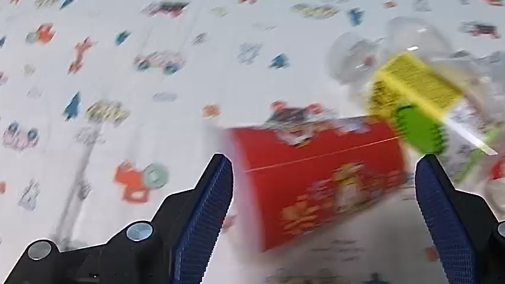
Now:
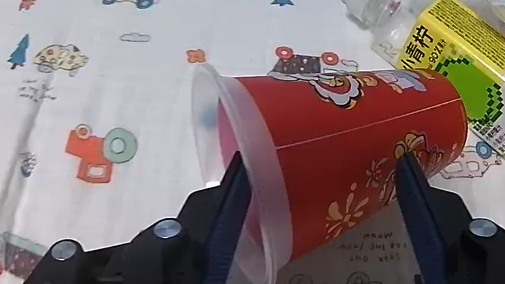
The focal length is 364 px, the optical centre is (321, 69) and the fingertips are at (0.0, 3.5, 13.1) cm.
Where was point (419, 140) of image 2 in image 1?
[357, 168]
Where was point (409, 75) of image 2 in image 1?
[357, 121]
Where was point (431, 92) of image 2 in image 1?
[371, 133]
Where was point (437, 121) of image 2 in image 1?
[373, 154]
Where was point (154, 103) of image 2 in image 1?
[180, 145]
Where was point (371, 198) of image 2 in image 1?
[319, 207]
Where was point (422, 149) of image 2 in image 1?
[362, 174]
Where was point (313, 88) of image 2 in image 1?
[275, 133]
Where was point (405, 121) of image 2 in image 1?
[344, 155]
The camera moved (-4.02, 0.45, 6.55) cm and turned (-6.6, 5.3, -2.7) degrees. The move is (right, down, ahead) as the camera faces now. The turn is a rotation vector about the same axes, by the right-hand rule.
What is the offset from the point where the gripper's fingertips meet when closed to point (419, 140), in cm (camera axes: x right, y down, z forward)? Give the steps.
In image 1: (357, 168)
Lens distortion: small
Without the rotation = (357, 168) rotated by (6.6, -5.3, 2.7) degrees = (319, 125)
Disparity in x = 319 − 419 = -100 px
Pixels from centre = 319 − 321 = -2 px
Depth = (focal length × move right − pixels from centre × move ahead) ÷ disparity = (364 × (-4.02) − (-2) × 6.55) ÷ (-100) = (-1463.28 − (-13.1)) ÷ (-100) = -1450.18 ÷ (-100) = 14.5 cm
Right of the camera ≈ 4.1 cm
Down from the camera ≈ 3.0 cm
Offset = (right, down, depth) − fingertips = (4.1, 3.0, 14.5) − (0.0, 3.5, 13.1) = (4.1, -0.5, 1.4) cm
Between the fingers? maybe
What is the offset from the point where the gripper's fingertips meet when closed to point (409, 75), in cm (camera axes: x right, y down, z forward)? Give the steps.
In image 1: (357, 121)
Lens distortion: small
Without the rotation = (357, 121) rotated by (6.6, -5.3, 2.7) degrees = (322, 79)
Disparity in x = 322 − 409 = -87 px
Pixels from centre = 322 − 321 = 1 px
Depth = (focal length × move right − pixels from centre × move ahead) ÷ disparity = (364 × (-4.02) − 1 × 6.55) ÷ (-87) = (-1463.28 − 6.55) ÷ (-87) = -1469.83 ÷ (-87) = 16.9 cm
Right of the camera = (x − centre x) × depth ÷ focal length = (409 − 321) × 16.9 ÷ 364 = 4.1 cm
Down from the camera = (y − centre y) × depth ÷ focal length = (75 − 69) × 16.9 ÷ 364 = 0.3 cm
Offset = (right, down, depth) − fingertips = (4.1, 0.3, 16.9) − (0.0, 3.5, 13.1) = (4.1, -3.2, 3.8) cm
Between the fingers? no
